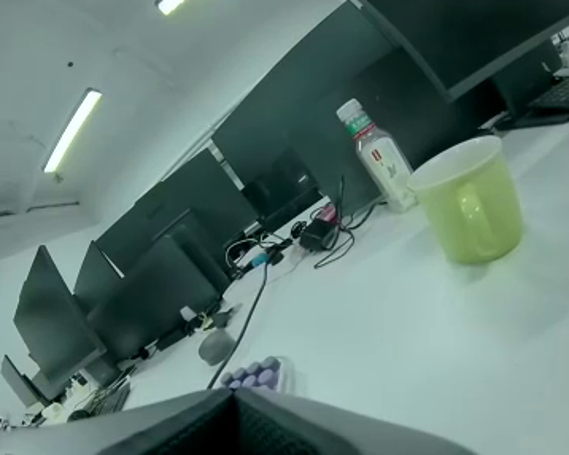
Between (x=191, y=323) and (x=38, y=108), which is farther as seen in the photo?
(x=38, y=108)

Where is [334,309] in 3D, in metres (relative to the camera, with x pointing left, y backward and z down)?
(-0.064, -0.287, 0.099)

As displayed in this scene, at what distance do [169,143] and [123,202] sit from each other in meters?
1.273

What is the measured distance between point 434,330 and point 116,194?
4305 mm

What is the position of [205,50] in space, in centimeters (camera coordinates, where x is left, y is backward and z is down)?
(95.1, -282.9, -243.4)

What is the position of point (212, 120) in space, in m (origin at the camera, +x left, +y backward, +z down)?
(0.911, -3.014, -1.448)

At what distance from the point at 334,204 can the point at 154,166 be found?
345.0 centimetres

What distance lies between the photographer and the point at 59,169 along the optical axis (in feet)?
8.594

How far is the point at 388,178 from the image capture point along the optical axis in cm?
39.6

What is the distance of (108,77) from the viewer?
2.237m

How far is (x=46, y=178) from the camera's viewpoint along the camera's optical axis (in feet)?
8.395

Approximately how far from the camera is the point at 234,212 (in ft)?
2.860

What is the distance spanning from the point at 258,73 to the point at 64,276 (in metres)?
3.740

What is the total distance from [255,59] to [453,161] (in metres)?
3.412

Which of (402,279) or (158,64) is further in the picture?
(158,64)

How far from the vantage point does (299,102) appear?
67.9 centimetres

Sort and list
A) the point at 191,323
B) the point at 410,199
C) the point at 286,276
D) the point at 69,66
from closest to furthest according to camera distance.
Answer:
the point at 410,199, the point at 286,276, the point at 191,323, the point at 69,66

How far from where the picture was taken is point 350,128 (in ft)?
1.326

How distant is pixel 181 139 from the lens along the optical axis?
3.119 m

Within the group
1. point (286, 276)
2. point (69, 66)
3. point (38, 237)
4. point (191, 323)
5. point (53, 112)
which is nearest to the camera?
point (286, 276)

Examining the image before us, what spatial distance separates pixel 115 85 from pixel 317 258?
3.421m

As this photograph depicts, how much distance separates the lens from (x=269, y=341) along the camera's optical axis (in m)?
0.307

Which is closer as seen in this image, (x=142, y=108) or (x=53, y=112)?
(x=53, y=112)
